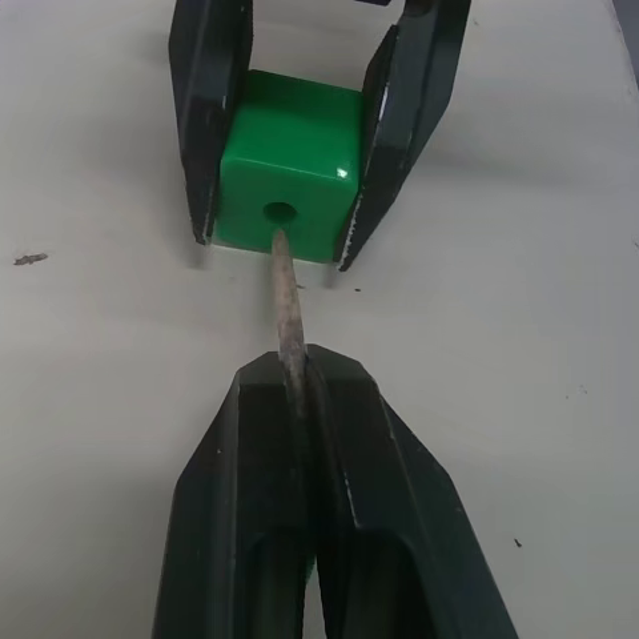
To grasp the green block seen at [289, 167], what opening width is needed? Reply in plain English. Probably around 1.1in.
